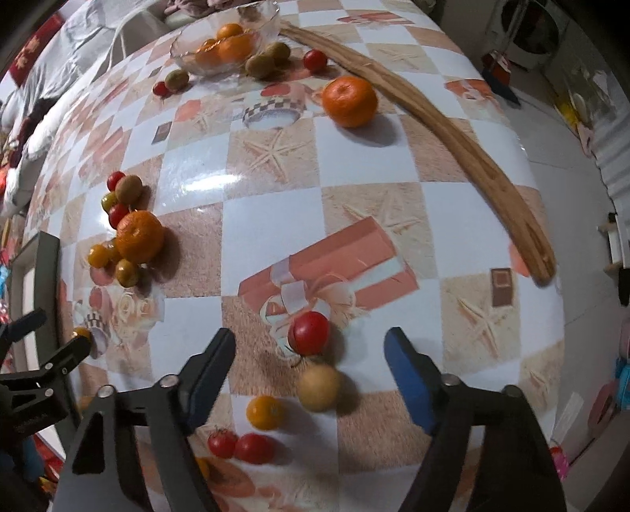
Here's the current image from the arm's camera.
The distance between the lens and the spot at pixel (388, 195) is 143 millimeters.
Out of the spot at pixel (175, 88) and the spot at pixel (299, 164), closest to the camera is the spot at pixel (299, 164).
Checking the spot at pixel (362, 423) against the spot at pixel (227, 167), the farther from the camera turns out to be the spot at pixel (227, 167).
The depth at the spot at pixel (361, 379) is 128 millimeters.
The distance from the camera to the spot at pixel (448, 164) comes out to 141 millimeters.
